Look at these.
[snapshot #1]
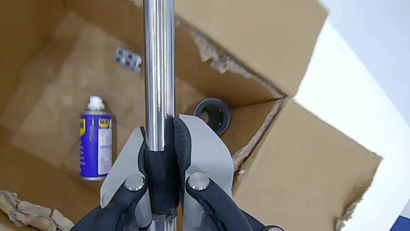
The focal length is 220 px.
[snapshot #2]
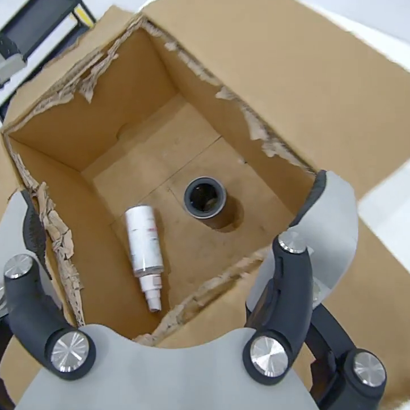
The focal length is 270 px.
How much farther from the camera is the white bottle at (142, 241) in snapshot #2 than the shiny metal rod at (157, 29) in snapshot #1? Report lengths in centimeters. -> 25.9 centimetres.
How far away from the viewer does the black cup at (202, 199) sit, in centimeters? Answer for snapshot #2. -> Around 34.1 centimetres.
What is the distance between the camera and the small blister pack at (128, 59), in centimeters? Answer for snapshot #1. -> Around 32.9 centimetres.
